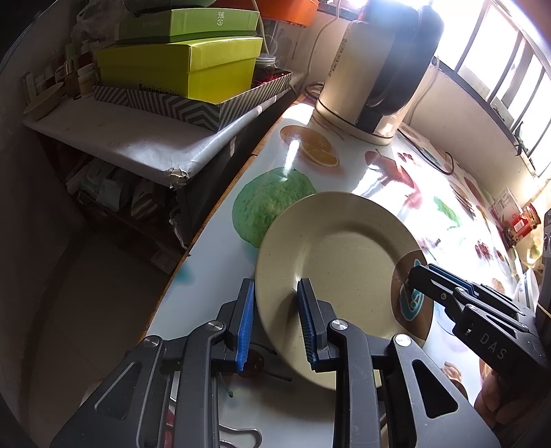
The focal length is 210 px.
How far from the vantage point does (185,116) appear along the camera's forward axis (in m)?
0.209

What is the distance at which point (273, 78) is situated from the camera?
301mm

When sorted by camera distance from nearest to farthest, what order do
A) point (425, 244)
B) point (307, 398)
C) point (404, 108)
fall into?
1. point (307, 398)
2. point (425, 244)
3. point (404, 108)

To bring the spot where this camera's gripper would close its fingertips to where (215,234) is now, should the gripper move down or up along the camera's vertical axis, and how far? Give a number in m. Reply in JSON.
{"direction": "up", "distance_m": 0.033}

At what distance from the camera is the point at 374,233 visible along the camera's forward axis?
15.7 cm

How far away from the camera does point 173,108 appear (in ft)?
0.669

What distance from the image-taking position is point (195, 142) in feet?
0.654

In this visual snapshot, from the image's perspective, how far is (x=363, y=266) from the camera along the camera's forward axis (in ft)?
0.477

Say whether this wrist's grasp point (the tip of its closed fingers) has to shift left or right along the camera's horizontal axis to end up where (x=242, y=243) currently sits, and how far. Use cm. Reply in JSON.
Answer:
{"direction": "left", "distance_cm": 2.2}

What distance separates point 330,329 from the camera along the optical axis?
7.6 centimetres

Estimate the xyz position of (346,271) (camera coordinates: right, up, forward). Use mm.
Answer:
(51, -29, 141)

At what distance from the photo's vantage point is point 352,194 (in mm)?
161

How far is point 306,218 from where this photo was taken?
14.6 centimetres

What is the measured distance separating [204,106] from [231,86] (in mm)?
90

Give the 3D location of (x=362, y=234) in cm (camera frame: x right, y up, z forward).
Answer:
(7.0, -0.3, 15.7)

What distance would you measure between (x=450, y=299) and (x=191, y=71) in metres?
0.306

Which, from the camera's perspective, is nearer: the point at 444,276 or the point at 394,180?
the point at 444,276

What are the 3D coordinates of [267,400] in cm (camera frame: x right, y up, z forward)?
(-0.4, -10.1, 9.7)

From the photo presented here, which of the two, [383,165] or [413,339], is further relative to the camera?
[383,165]

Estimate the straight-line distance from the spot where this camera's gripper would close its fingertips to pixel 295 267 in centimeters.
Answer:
1.8

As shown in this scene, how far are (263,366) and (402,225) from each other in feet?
0.504

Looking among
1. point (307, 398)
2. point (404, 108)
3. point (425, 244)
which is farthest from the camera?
point (404, 108)

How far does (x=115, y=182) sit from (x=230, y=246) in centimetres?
43.7

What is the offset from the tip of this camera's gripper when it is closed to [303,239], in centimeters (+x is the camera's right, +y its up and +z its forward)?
(2.0, 2.9, 1.0)

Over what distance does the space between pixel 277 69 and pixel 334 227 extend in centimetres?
33.8

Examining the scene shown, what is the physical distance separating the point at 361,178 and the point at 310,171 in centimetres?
6.3
